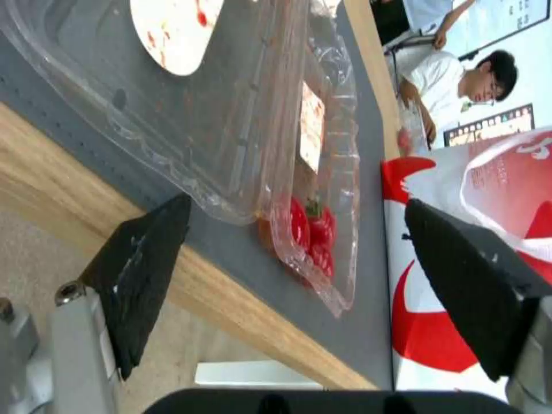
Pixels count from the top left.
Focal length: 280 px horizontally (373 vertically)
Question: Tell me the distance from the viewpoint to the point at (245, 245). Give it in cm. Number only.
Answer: 15.7

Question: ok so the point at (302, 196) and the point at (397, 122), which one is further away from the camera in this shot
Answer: point at (397, 122)

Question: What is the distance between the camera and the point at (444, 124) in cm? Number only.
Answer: 206.3

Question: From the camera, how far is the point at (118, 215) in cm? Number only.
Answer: 10.2

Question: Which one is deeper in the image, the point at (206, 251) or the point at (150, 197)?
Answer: point at (206, 251)

